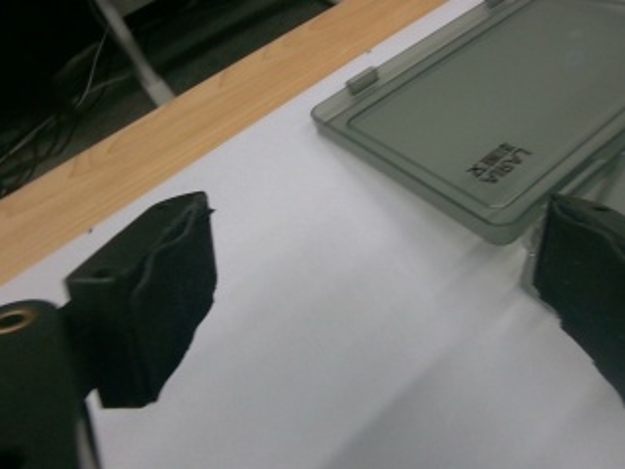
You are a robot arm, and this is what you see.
From the viewpoint of this photo, the spot at pixel (155, 440) is 7 inches away.
The camera is separated from the spot at pixel (297, 415) by 6 inches.
From where the picture was taken, the spot at pixel (540, 120) is about 8 inches away.
Seen from the camera, the spot at pixel (497, 102) lies at a depth of 8 inches.
In this image, the depth of the spot at pixel (577, 40) is roughly 9 inches.
